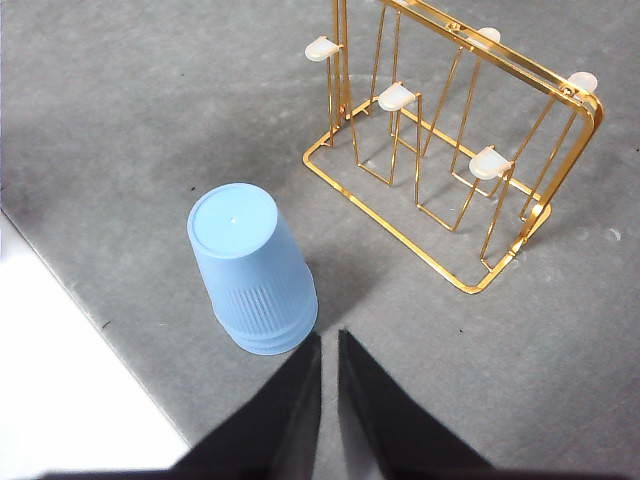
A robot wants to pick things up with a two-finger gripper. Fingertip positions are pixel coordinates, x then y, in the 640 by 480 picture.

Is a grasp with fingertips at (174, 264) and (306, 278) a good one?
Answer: Yes

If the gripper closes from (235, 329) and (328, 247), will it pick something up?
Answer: No

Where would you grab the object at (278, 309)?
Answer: [[188, 282], [305, 229]]

